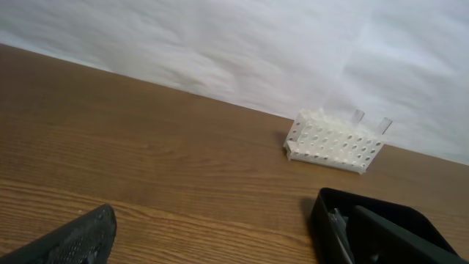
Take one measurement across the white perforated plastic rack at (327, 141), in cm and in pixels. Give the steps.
Physical size ≈ 18.7 cm
Edge pixels: (291, 128), (382, 146)
Apparent size = √((382 − 291)² + (146 − 128)²) = 93 px
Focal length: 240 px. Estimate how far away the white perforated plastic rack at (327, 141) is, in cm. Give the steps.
Depth = focal length × physical size / apparent size = 240 × 18.7 / 93 = 48.3 cm
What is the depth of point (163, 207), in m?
0.303
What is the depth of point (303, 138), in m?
0.463
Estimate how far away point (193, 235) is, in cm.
28.1
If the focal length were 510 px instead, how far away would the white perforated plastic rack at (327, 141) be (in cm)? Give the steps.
Depth = focal length × physical size / apparent size = 510 × 18.7 / 93 = 102.5 cm
